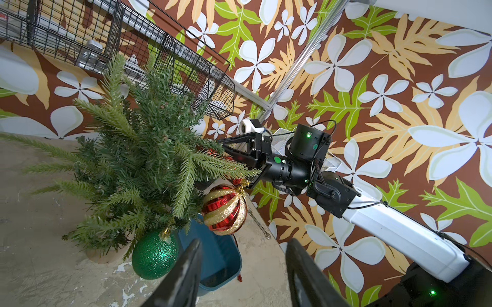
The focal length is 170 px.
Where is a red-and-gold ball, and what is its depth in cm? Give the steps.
Pixel: (224, 210)
Edge pixels: (201, 210), (246, 206)
Apparent size = sqrt((246 - 201)^2 + (210 - 206)^2) = 45 px
Real size ≈ 6.7 cm
Depth = focal length * real size / apparent size = 170 * 6.7 / 45 = 25.3 cm
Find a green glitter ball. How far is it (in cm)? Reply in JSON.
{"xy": [154, 255], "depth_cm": 21.6}
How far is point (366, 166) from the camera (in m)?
0.644
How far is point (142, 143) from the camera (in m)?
0.239
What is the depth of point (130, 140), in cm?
28.0
